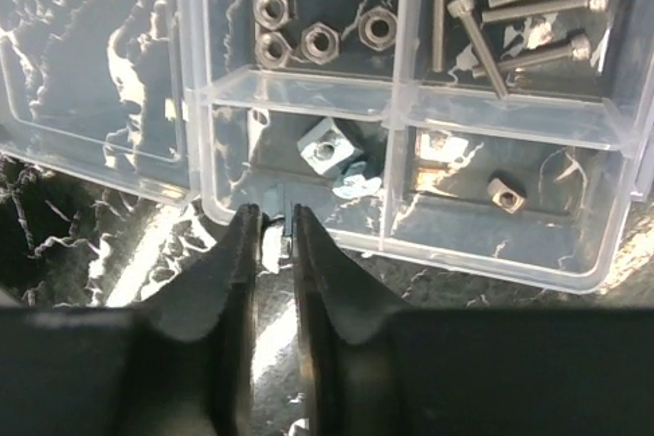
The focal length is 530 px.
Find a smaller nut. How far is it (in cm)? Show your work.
Location: (379, 20)
Edges: (378, 7), (378, 50)
Size in the image = 50 - 7 = 43 px
True size ≈ 1.4 cm
Distance = focal length * true size / size in the image = 530 * 1.4 / 43 = 17.3 cm
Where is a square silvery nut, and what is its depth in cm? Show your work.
Location: (325, 146)
Edges: (309, 130), (343, 165)
Size in the image = sqrt((343 - 309)^2 + (165 - 130)^2) = 49 px
True size ≈ 1.8 cm
Distance = focal length * true size / size in the image = 530 * 1.8 / 49 = 19.5 cm
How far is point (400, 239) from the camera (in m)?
0.177
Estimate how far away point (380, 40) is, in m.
0.182
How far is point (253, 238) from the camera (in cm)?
11.7
